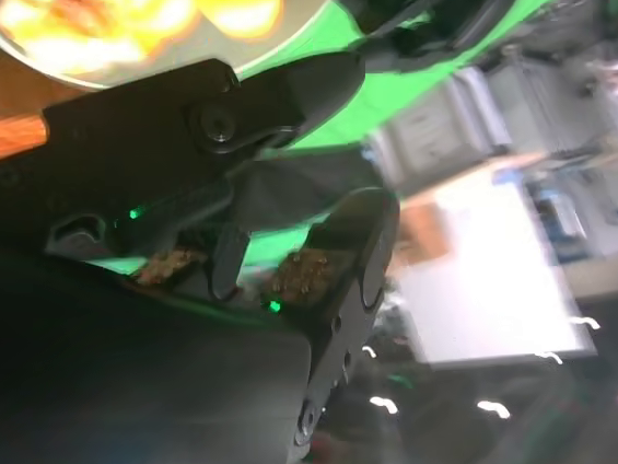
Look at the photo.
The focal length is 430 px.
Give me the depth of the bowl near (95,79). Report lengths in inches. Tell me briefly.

Measured from the camera, the bowl near (95,79) is 11.4 inches away.

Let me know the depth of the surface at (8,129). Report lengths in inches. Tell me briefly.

From the lens, the surface at (8,129) is about 12.2 inches away.

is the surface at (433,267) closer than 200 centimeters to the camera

No

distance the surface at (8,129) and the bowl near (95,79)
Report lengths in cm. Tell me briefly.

Measured point to point, the surface at (8,129) and the bowl near (95,79) are 8.2 centimeters apart.

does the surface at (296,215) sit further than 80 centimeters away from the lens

Yes

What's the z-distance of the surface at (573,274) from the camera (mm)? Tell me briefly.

From the viewpoint of this photo, the surface at (573,274) is 4734 millimeters away.

